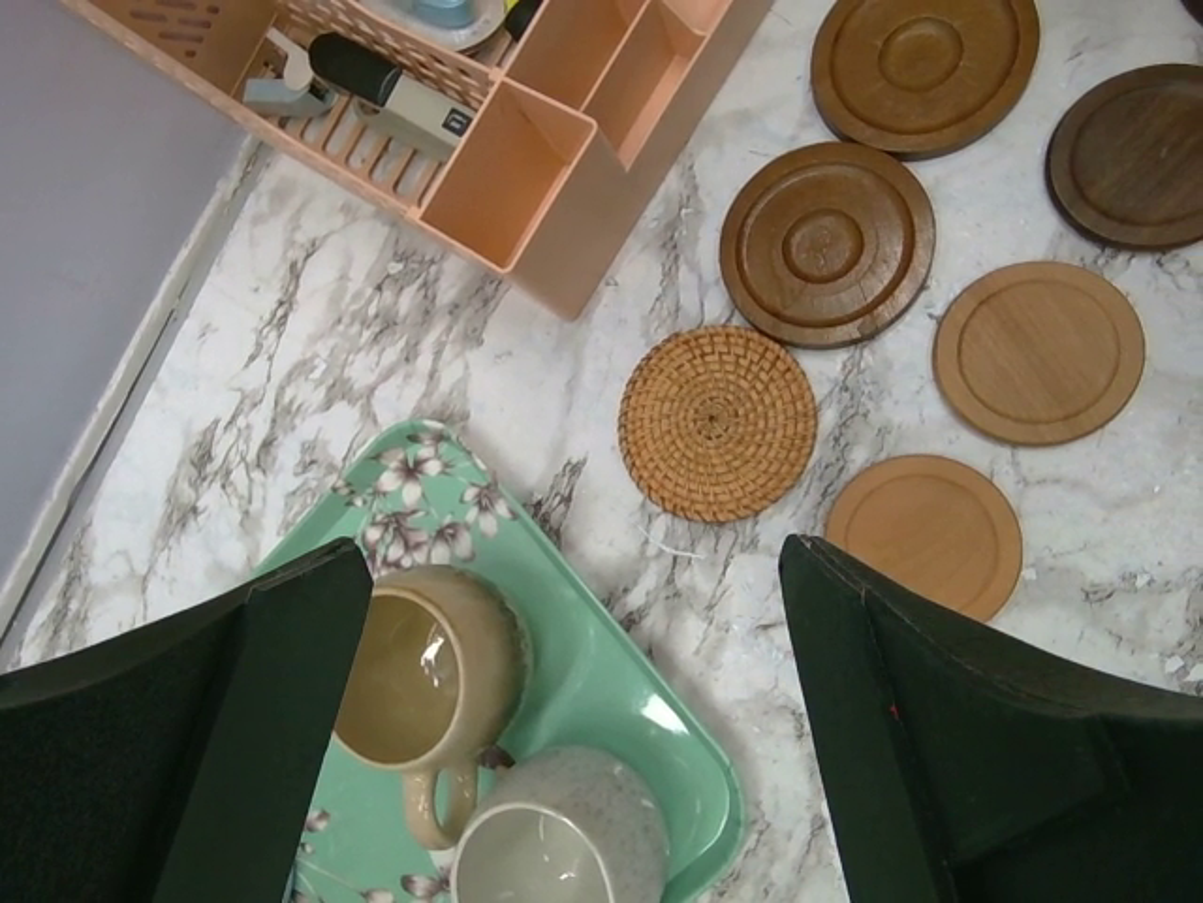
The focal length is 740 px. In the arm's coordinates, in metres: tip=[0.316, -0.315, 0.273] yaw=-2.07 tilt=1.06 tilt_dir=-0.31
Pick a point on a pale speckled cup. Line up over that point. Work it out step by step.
Pale speckled cup: pixel (570, 826)
Spot straight below the gripper: (748, 567)
Error right in the picture ≈ -0.067 m
Error up in the picture ≈ -0.109 m
Picture right, in the arm's axes = (cos(yaw), sin(yaw)) = (cos(-2.07), sin(-2.07)) = (-0.479, -0.878)
Picture up, in the arm's axes = (-sin(yaw), cos(yaw)) = (0.878, -0.479)
Move = error right * picture right + error up * picture up = -0.067 * (-0.479, -0.878) + (-0.109) * (0.878, -0.479) = (-0.064, 0.111) m
Target = tip + move = (0.316, -0.315) + (-0.064, 0.111) = (0.252, -0.204) m
Distance to move = sqrt((-0.064)^2 + 0.111^2) = 0.128 m
Lined up to begin with (within 0.02 m)? 0.128 >= 0.02, so no
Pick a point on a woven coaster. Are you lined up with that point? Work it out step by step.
Woven coaster: pixel (717, 418)
Spot straight below the gripper: (748, 567)
Error right in the picture ≈ -0.013 m
Error up in the picture ≈ 0.080 m
Picture right, in the arm's axes = (cos(yaw), sin(yaw)) = (cos(-2.07), sin(-2.07)) = (-0.479, -0.878)
Picture up, in the arm's axes = (-sin(yaw), cos(yaw)) = (0.878, -0.479)
Move = error right * picture right + error up * picture up = -0.013 * (-0.479, -0.878) + 0.080 * (0.878, -0.479) = (0.076, -0.027) m
Target = tip + move = (0.316, -0.315) + (0.076, -0.027) = (0.392, -0.342) m
Distance to move = sqrt(0.076^2 + (-0.027)^2) = 0.081 m
Lined up (within 0.02 m)? 0.081 >= 0.02, so no
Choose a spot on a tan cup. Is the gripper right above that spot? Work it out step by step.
Tan cup: pixel (437, 672)
Spot straight below the gripper: (748, 567)
Error right in the picture ≈ -0.177 m
Error up in the picture ≈ -0.058 m
Picture right, in the arm's axes = (cos(yaw), sin(yaw)) = (cos(-2.07), sin(-2.07)) = (-0.479, -0.878)
Picture up, in the arm's axes = (-sin(yaw), cos(yaw)) = (0.878, -0.479)
Move = error right * picture right + error up * picture up = -0.177 * (-0.479, -0.878) + (-0.058) * (0.878, -0.479) = (0.034, 0.183) m
Target = tip + move = (0.316, -0.315) + (0.034, 0.183) = (0.350, -0.132) m
Distance to move = sqrt(0.034^2 + 0.183^2) = 0.186 m
Lined up (within 0.02 m)? 0.186 >= 0.02, so no
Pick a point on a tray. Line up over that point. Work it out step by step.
Tray: pixel (420, 499)
Spot straight below the gripper: (748, 567)
Error right in the picture ≈ -0.197 m
Error up in the picture ≈ 0.044 m
Picture right, in the arm's axes = (cos(yaw), sin(yaw)) = (cos(-2.07), sin(-2.07)) = (-0.479, -0.878)
Picture up, in the arm's axes = (-sin(yaw), cos(yaw)) = (0.878, -0.479)
Move = error right * picture right + error up * picture up = -0.197 * (-0.479, -0.878) + 0.044 * (0.878, -0.479) = (0.133, 0.152) m
Target = tip + move = (0.316, -0.315) + (0.133, 0.152) = (0.449, -0.163) m
Distance to move = sqrt(0.133^2 + 0.152^2) = 0.202 m
Lined up to begin with (within 0.02 m)? 0.202 >= 0.02, so no
